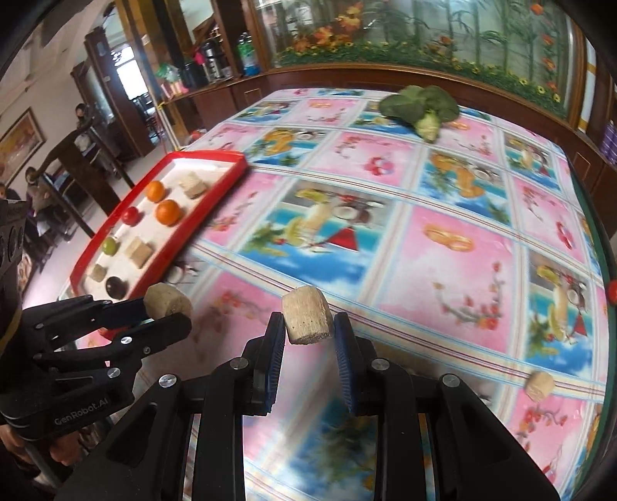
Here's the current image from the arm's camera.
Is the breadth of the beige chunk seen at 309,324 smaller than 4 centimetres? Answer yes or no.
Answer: Yes.
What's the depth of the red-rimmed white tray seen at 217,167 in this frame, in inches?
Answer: Its depth is about 13.3 inches.
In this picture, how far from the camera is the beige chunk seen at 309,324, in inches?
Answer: Maybe 4.3 inches.
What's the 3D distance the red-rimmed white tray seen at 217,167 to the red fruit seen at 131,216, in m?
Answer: The distance is about 0.157 metres.
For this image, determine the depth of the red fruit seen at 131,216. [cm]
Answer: Its depth is about 28.6 centimetres.
